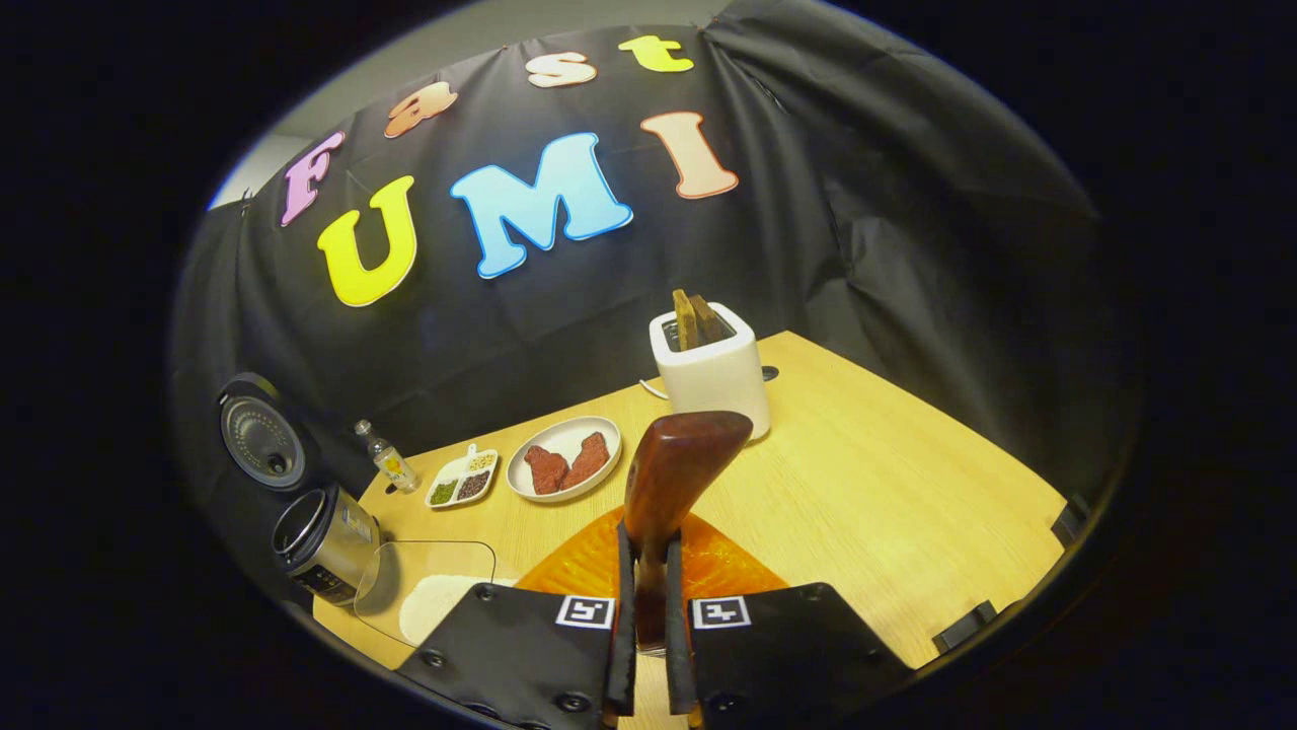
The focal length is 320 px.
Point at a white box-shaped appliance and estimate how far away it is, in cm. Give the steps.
Location: (713, 381)
Edge pixels: (663, 384), (759, 364)
Size in the image = √((759 - 663)² + (384 - 364)²) = 98 px
Real size ≈ 11.0 cm
Depth = focal length × real size / size in the image = 320 × 11.0 / 98 = 35.9 cm
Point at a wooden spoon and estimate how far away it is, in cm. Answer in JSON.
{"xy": [691, 444], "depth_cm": 8.1}
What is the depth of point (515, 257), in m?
0.627
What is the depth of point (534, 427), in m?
0.644
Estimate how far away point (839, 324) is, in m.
0.717
